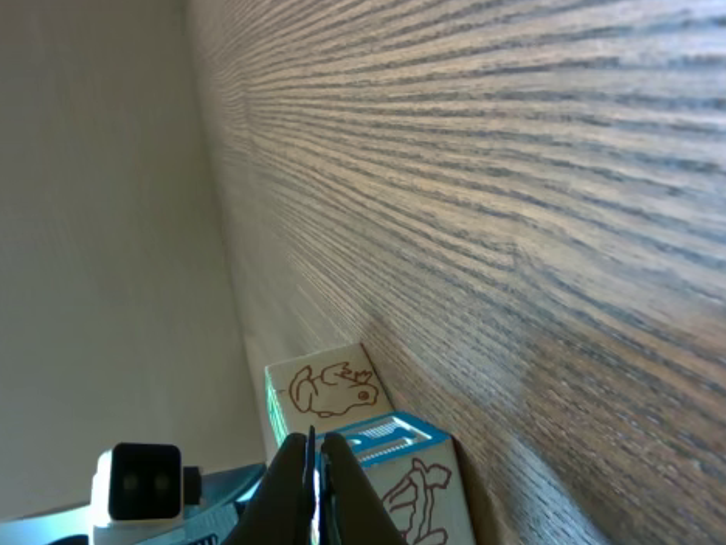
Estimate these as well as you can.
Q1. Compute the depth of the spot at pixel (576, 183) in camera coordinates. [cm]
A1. 6.3 centimetres

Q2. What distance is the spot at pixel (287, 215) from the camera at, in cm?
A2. 21.0 centimetres

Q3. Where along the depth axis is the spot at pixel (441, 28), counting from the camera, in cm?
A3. 8.1 centimetres

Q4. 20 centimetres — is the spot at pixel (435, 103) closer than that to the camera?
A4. Yes

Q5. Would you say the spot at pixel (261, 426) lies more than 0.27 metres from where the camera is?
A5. Yes

